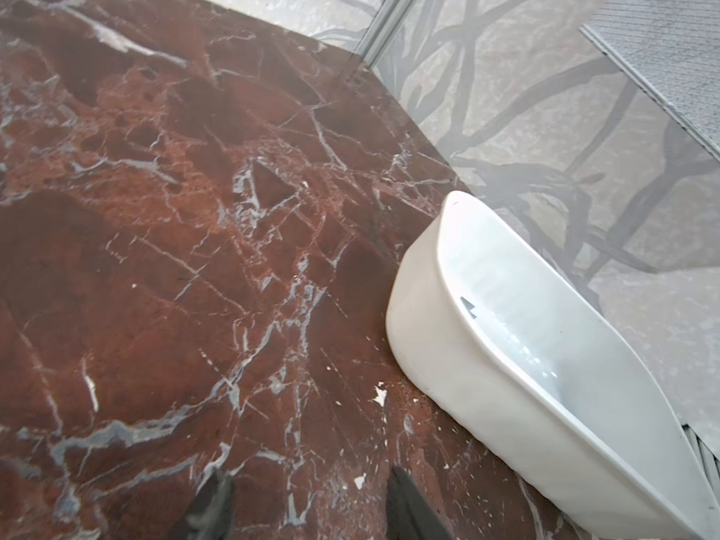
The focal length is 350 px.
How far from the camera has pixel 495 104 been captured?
59.1 centimetres

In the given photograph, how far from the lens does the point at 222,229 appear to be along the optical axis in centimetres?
20.4

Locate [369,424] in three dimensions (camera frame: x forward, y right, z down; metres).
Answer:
(0.194, 0.004, 0.080)

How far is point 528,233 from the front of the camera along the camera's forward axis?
0.605m

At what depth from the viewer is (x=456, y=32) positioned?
1.959 ft

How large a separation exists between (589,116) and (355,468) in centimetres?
55.8

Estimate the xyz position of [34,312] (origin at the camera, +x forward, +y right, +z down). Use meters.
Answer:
(0.119, -0.125, 0.015)

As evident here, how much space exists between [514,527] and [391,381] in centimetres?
10.7

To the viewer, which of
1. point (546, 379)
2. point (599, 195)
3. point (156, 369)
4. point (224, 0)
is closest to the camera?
point (156, 369)

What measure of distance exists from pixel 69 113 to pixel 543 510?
0.370m

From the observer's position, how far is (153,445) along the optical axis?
122 millimetres

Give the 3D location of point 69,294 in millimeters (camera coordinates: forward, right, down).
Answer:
(130, -120, 9)

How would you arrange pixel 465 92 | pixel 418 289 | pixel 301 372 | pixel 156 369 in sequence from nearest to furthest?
pixel 156 369 → pixel 301 372 → pixel 418 289 → pixel 465 92

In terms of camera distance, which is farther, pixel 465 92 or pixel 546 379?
pixel 465 92

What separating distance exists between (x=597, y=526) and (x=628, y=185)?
43.8 centimetres

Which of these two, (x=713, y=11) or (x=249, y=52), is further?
(x=713, y=11)

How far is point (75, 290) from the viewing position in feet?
0.434

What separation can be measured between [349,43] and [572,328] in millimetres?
538

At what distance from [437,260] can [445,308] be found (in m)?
0.026

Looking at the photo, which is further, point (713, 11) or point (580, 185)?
point (580, 185)

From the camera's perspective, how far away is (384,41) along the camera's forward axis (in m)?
0.636

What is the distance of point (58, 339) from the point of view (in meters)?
0.119

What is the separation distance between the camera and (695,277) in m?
0.520
